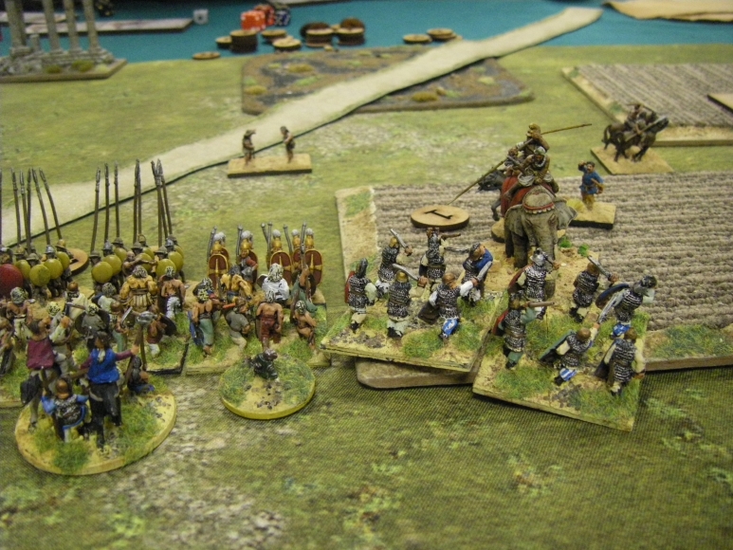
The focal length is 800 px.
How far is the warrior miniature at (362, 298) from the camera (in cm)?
22.9
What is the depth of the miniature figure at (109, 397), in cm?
20.0
